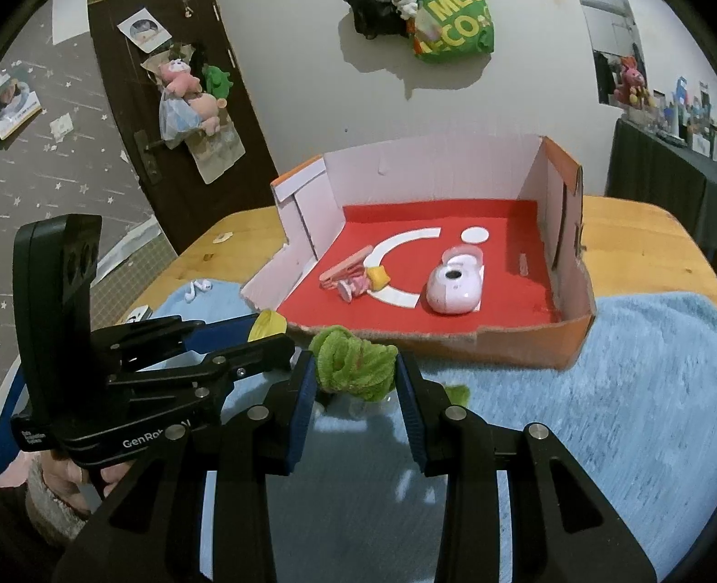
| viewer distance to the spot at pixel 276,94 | 47.6 inches |
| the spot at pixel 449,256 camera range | 10.9 inches |
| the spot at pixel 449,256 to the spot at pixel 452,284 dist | 3.0 inches |
